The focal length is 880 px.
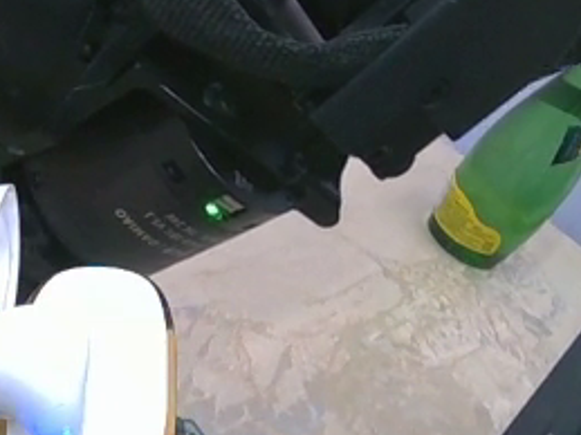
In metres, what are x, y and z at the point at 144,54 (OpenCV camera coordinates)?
(-0.030, -0.033, 0.176)

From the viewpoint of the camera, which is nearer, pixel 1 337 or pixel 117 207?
pixel 1 337

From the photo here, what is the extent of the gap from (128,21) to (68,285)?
0.212ft

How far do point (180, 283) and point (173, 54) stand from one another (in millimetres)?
303

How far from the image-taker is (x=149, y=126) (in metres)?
0.189

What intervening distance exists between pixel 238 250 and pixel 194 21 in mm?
363

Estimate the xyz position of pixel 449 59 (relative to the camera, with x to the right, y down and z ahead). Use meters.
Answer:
(0.029, -0.030, 0.175)

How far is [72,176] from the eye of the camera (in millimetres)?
200

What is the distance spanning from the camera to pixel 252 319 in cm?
48.1

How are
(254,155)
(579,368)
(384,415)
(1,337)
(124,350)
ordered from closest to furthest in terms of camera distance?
(1,337) → (124,350) → (254,155) → (384,415) → (579,368)

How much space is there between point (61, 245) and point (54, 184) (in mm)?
17

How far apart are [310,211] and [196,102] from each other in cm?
4.4

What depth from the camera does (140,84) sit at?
0.588ft

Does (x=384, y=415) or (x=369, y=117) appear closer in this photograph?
(x=369, y=117)

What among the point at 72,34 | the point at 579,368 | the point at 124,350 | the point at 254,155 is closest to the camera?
the point at 124,350

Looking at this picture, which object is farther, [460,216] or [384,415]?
[460,216]

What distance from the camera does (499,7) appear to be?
17.1cm

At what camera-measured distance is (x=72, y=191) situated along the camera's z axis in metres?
0.202

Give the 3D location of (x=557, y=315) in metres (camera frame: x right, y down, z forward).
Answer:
(0.183, 0.069, 0.645)

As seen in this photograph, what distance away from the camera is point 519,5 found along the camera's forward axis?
172 mm

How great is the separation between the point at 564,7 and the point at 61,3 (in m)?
0.094

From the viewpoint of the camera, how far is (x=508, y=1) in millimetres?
170

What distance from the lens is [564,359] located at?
60.8 cm
